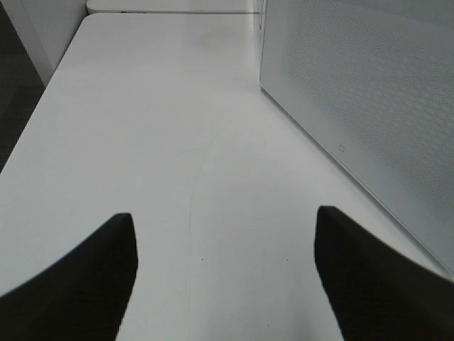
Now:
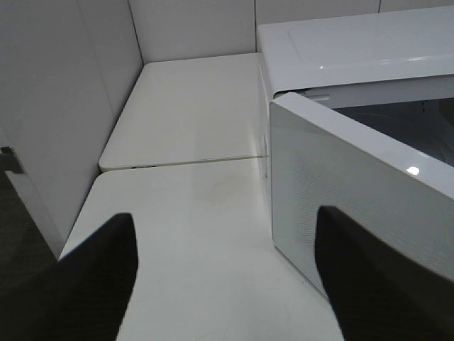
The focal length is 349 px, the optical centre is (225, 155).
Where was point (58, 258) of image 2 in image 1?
[46, 85]
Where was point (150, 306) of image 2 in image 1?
[138, 127]
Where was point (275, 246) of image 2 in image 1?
[261, 87]
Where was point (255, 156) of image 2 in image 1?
[251, 12]
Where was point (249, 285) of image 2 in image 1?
[232, 118]
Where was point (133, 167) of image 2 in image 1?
[122, 11]
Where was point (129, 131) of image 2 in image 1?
out of view
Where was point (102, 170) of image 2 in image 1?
[90, 12]
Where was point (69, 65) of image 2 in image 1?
out of view
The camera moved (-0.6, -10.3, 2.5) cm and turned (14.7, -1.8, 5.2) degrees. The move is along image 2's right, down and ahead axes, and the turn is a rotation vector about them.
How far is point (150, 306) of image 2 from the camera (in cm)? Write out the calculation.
Same point in image 1: (138, 127)
Lens distortion: small
With the camera's turn undone = (138, 127) rotated by (-14.7, 1.8, -5.2) degrees = (150, 225)
Parallax in y = 225 - 306 = -81 px
Pixels from centre = 225 - 155 = 70 px
Depth = (focal length * move down - pixels from centre * move ahead) / parallax = (349 * (-10.3) - 70 * 2.5) / (-81) = (-3594.7 - 175) / (-81) = -3769.7 / (-81) = 46.5 cm
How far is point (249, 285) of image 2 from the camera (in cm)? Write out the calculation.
Same point in image 1: (232, 118)
Lens distortion: small
With the camera's turn undone = (232, 118) rotated by (-14.7, 1.8, -5.2) degrees = (244, 207)
Parallax in y = 207 - 285 = -78 px
Pixels from centre = 207 - 155 = 52 px
Depth = (focal length * move down - pixels from centre * move ahead) / parallax = (349 * (-10.3) - 52 * 2.5) / (-78) = (-3594.7 - 130) / (-78) = -3724.7 / (-78) = 47.8 cm
